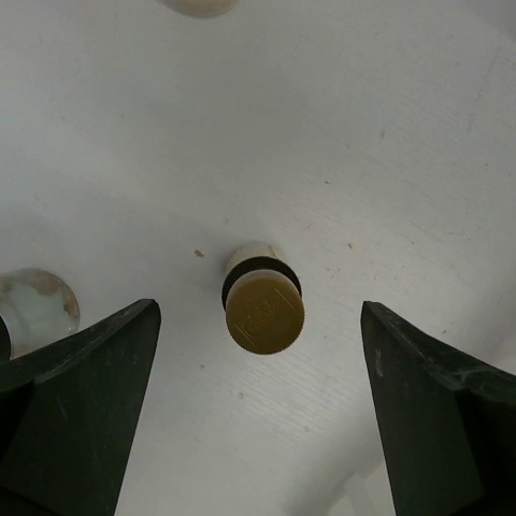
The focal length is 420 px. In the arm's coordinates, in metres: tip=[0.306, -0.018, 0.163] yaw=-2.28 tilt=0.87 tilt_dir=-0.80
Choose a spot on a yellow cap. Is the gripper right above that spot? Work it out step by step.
Yellow cap: at (266, 312)
Going straight down, the gripper lands at: (258, 309)
Offset right in the picture ~ 0.001 m
Offset up in the picture ~ 0.000 m
Picture right, in the arm's axes = (cos(yaw), sin(yaw)) = (cos(-2.28), sin(-2.28)) = (-0.651, -0.759)
Picture up, in the arm's axes = (-sin(yaw), cos(yaw)) = (0.759, -0.651)
Move = offset right * picture right + offset up * picture up = 0.001 * (-0.651, -0.759) + 0.000 * (0.759, -0.651) = (-0.001, -0.001) m
Goal = tip + move = (0.306, -0.018) + (-0.001, -0.001) = (0.305, -0.019) m
Length of the move = sqrt((-0.001)**2 + (-0.001)**2) = 0.001 m
Lined up (within 0.02 m)? 0.001 < 0.02, so yes
